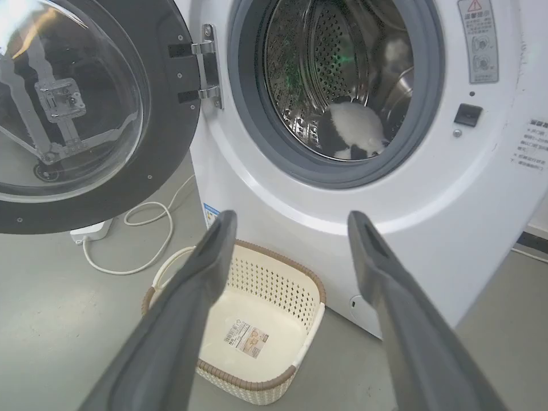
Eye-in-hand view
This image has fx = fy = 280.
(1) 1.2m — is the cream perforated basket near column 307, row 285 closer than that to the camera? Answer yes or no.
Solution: Yes.
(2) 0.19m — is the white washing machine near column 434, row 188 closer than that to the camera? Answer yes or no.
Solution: No.
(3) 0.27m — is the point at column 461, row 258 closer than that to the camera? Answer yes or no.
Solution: No.
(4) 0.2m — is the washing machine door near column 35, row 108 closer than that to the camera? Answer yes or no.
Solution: No.
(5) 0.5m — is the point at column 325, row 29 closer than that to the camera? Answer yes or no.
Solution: No.
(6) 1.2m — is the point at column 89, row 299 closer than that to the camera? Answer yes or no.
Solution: Yes.
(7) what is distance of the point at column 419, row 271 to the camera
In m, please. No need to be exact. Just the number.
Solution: 0.41
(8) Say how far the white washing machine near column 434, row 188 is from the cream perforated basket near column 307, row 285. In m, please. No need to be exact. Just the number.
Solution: 0.30
